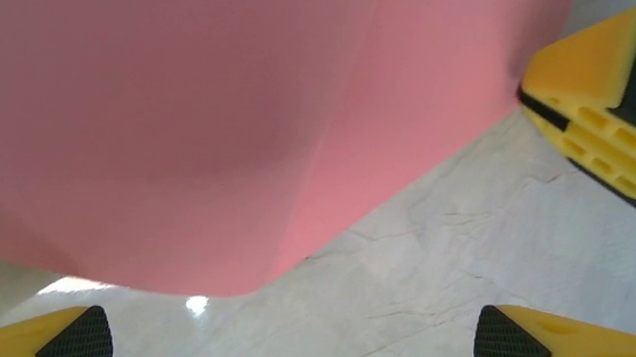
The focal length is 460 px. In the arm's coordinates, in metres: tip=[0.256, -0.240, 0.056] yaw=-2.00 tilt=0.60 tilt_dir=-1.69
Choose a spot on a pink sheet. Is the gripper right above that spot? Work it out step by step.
Pink sheet: at (186, 73)
Where the gripper would land: (210, 252)
Offset right in the picture ≈ -0.004 m
Offset up in the picture ≈ 0.049 m
Picture right, in the arm's axes = (cos(yaw), sin(yaw)) = (cos(-2.00), sin(-2.00)) = (-0.416, -0.909)
Picture up, in the arm's axes = (-sin(yaw), cos(yaw)) = (0.909, -0.416)
Move = offset right × picture right + offset up × picture up = -0.004 × (-0.416, -0.909) + 0.049 × (0.909, -0.416) = (0.046, -0.017) m
Target = tip + move = (0.256, -0.240) + (0.046, -0.017) = (0.302, -0.257) m
Distance to move = √(0.046² + (-0.017)²) = 0.049 m
Lined up (within 0.02 m)? 0.049 ≥ 0.02, so no
